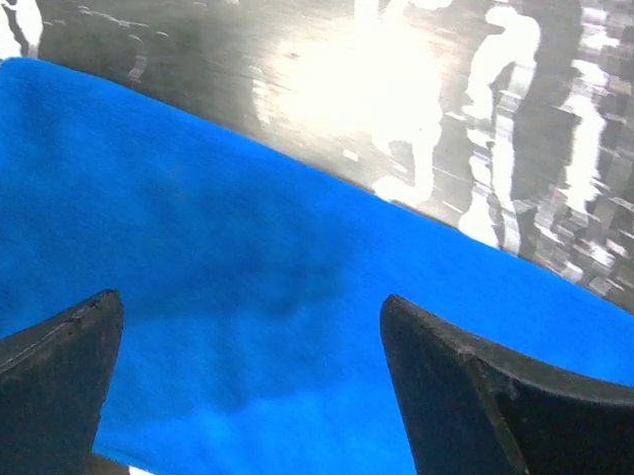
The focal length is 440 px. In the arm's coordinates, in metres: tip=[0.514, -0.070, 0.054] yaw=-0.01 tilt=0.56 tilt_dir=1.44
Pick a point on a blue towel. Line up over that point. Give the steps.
Blue towel: at (253, 254)
Going straight down, the gripper lands at: (245, 269)
Offset right in the picture: about 0.003 m
Offset up in the picture: about 0.006 m
Picture right, in the arm's axes = (cos(yaw), sin(yaw)) = (cos(-0.01), sin(-0.01)) = (1.000, -0.010)
Picture up, in the arm's axes = (-sin(yaw), cos(yaw)) = (0.010, 1.000)
Move = offset right * picture right + offset up * picture up = 0.003 * (1.000, -0.010) + 0.006 * (0.010, 1.000) = (0.003, 0.006) m
Target = tip + move = (0.514, -0.070) + (0.003, 0.006) = (0.517, -0.064) m
Distance to move = sqrt(0.003^2 + 0.006^2) = 0.007 m
Lined up before the move (within 0.02 m)? 0.007 < 0.02, so yes
